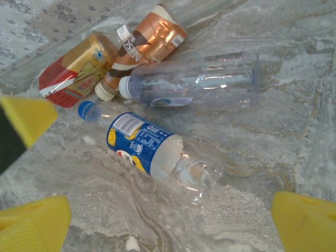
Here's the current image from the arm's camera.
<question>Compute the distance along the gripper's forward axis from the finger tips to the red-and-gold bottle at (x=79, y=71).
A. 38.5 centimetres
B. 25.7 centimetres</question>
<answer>B. 25.7 centimetres</answer>
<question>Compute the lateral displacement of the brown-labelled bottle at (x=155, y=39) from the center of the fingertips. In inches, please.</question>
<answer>Left 0.7 inches.</answer>
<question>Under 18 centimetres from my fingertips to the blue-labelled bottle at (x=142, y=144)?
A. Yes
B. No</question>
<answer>A. Yes</answer>
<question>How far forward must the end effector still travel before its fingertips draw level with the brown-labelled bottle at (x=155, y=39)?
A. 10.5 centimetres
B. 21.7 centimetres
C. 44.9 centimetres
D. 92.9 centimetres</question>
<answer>B. 21.7 centimetres</answer>
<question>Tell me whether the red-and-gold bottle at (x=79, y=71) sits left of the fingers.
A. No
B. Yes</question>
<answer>B. Yes</answer>
